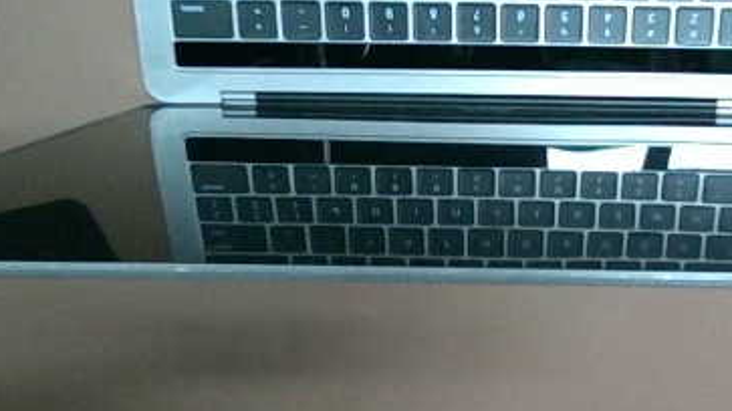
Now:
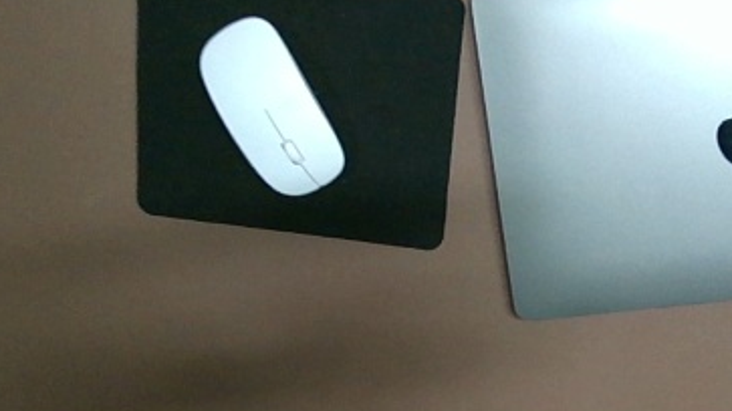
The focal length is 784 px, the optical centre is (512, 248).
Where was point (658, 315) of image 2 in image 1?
[358, 121]
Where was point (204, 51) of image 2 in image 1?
out of view
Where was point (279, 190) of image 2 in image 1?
out of view
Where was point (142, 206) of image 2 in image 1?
out of view
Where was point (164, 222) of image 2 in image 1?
out of view
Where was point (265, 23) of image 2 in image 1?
out of view
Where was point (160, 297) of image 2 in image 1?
out of view
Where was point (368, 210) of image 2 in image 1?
out of view
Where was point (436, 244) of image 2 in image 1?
out of view
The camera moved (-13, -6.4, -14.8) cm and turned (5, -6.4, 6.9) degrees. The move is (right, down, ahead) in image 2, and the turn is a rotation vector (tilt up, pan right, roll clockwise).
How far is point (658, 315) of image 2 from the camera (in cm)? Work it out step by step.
Match in image 1: (358, 121)
Lens distortion: small
Corrected for the turn = (358, 121) rotated by (-5, 6.4, -6.9) degrees = (439, 205)
Shift in x = 439 - 658 = -219 px
Pixels from centre = 439 - 512 = -73 px
Depth = (focal length * move right - pixels from centre * move ahead) / shift = (784 * (-13) - (-73) * (-14.8)) / (-219) = (-10192 - 1080.4) / (-219) = -11272.4 / (-219) = 51.5 cm
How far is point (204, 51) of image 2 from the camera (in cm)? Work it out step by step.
Match in image 1: out of view, so can't triangulate
Estimated depth ≈ 47.5 cm
